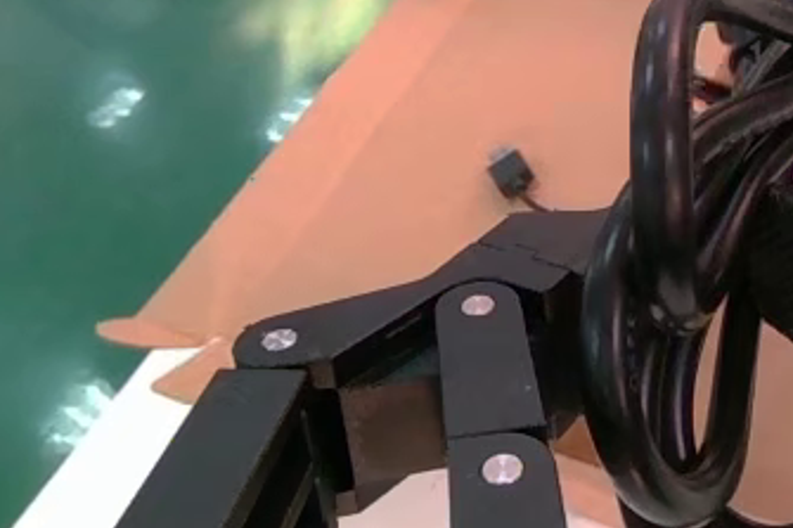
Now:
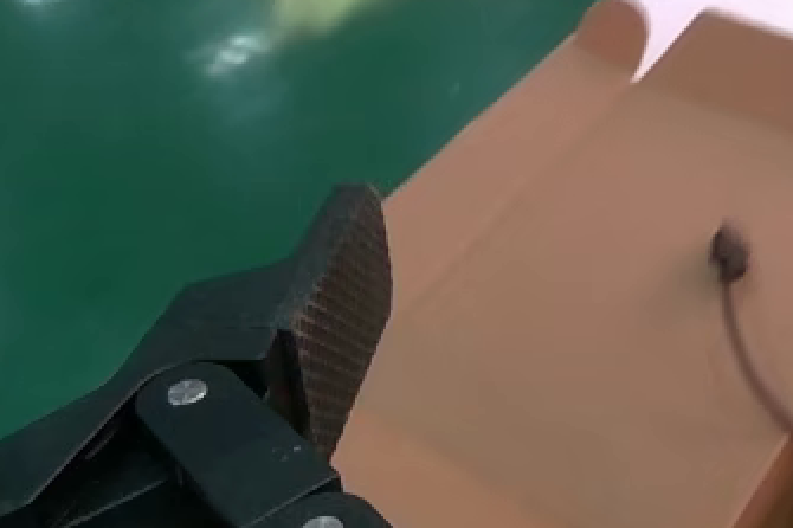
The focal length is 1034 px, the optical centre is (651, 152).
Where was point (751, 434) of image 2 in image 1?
hidden
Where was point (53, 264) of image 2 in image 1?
hidden
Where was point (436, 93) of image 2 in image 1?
hidden
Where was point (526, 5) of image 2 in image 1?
out of view
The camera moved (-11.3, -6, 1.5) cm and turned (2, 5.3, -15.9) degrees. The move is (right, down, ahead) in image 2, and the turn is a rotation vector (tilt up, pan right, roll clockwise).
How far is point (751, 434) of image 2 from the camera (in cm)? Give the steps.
Same point in image 1: hidden, so can't triangulate
Depth ≈ 37.6 cm
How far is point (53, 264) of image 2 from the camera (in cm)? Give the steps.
Same point in image 1: hidden, so can't triangulate
Depth ≈ 166.4 cm
